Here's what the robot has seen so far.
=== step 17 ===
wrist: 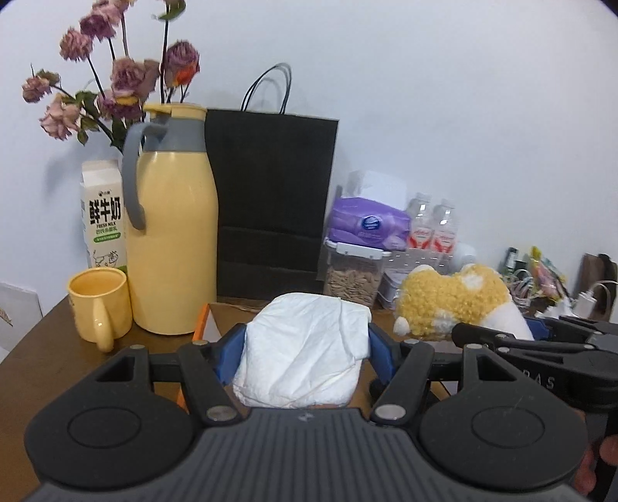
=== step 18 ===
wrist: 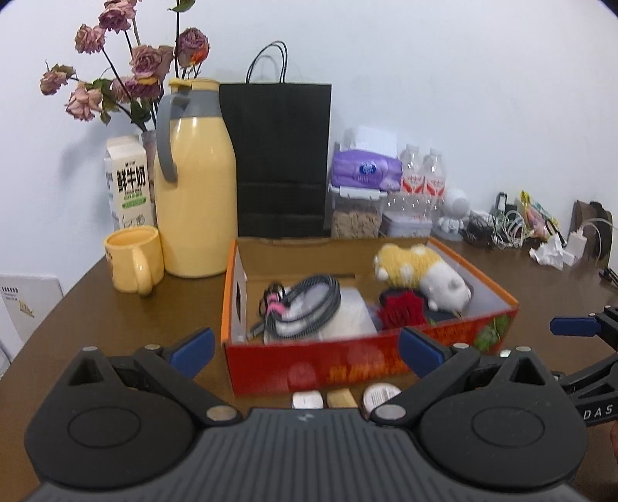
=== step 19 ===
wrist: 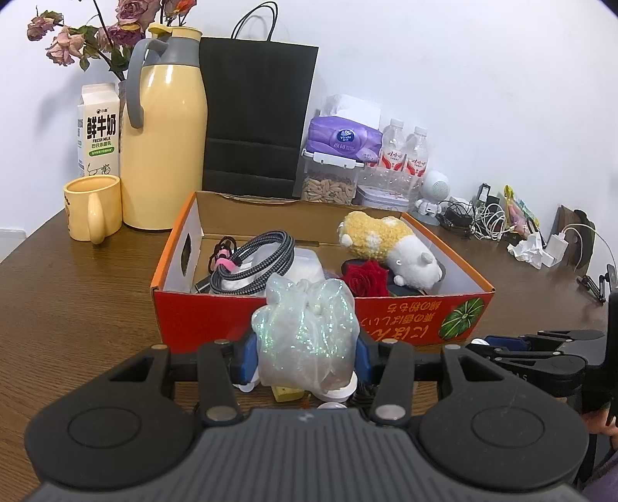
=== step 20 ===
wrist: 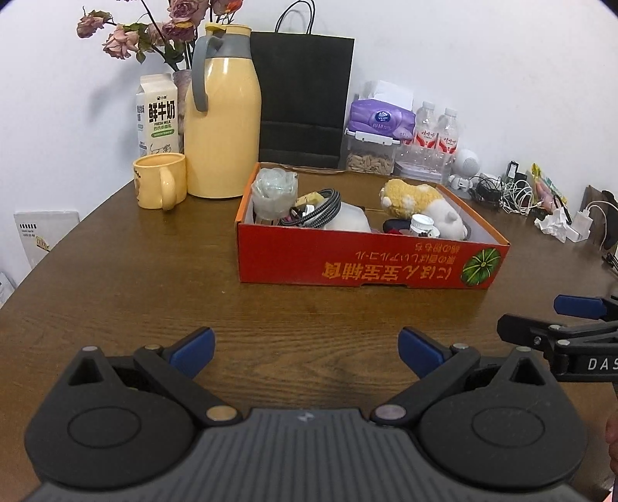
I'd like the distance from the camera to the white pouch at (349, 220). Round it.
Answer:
The depth is 33 cm.
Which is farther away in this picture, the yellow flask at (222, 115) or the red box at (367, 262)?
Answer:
The yellow flask lies farther out.
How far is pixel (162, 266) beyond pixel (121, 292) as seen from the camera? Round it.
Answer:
It's 5 cm deeper.
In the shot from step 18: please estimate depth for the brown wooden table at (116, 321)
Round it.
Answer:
It's about 32 cm away.
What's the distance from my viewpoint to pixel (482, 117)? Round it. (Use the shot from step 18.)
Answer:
62 cm from the camera.
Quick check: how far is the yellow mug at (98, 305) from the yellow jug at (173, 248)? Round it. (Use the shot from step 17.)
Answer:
~13 cm
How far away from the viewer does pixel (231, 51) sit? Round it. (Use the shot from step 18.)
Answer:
Maybe 51 cm.
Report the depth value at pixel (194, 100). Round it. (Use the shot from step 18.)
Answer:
Its depth is about 35 cm.
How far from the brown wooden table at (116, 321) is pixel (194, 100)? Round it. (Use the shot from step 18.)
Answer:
Around 33 cm.
